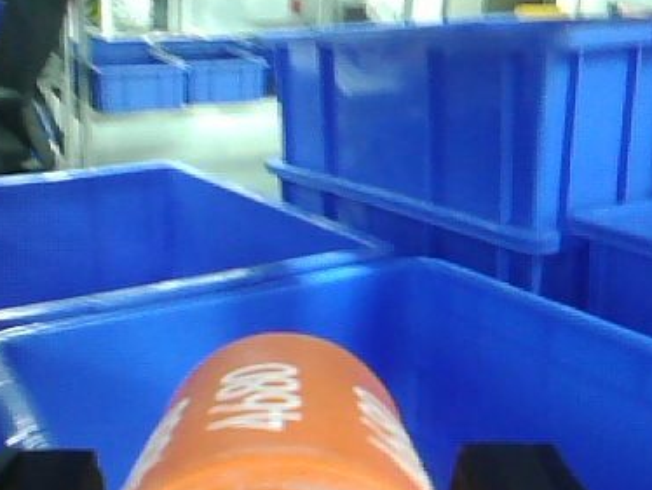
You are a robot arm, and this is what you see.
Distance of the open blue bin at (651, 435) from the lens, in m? It's 0.471m away.
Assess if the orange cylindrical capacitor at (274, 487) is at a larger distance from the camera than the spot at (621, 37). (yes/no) no
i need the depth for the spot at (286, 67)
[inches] Roughly 38.1in from the viewpoint.
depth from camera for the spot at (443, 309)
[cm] I'd say 60.9cm.
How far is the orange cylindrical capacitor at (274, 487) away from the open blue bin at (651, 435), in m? About 0.430m.
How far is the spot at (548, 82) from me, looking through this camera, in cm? Somewhere near 67.4cm.
